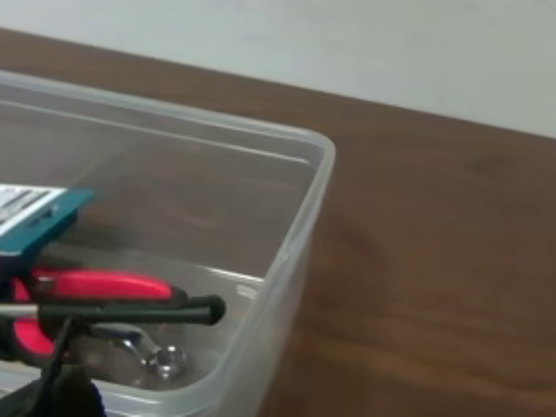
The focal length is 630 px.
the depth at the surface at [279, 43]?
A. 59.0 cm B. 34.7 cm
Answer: A.
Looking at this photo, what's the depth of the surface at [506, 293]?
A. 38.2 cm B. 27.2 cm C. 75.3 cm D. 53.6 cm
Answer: A.
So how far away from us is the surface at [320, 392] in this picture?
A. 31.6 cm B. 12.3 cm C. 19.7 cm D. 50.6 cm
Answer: A.
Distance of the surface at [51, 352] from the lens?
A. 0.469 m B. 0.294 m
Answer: B.
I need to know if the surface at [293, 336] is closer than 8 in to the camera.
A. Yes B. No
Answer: B.
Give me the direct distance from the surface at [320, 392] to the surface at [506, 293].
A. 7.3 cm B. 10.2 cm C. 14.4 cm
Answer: C.
